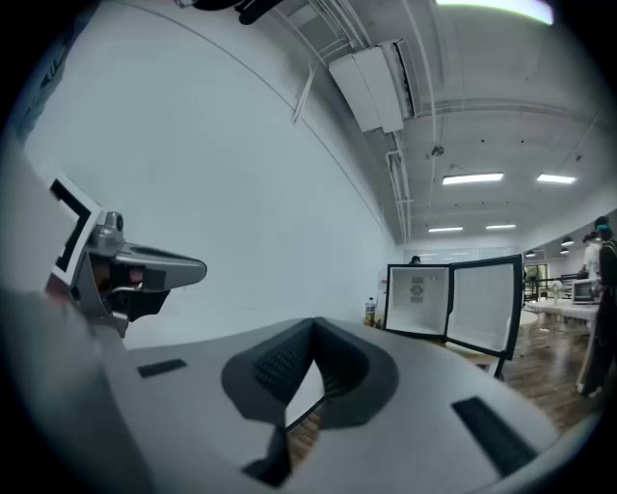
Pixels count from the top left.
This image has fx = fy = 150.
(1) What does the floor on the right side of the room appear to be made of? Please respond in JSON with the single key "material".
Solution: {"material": "wood"}
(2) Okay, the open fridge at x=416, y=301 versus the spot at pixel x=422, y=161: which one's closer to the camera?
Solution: The open fridge at x=416, y=301.
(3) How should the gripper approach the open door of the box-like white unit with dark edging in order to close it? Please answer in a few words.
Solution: Push the door gently about its hinge.
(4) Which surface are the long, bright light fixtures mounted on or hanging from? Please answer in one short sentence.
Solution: The bright light fixtures are on the ceiling.
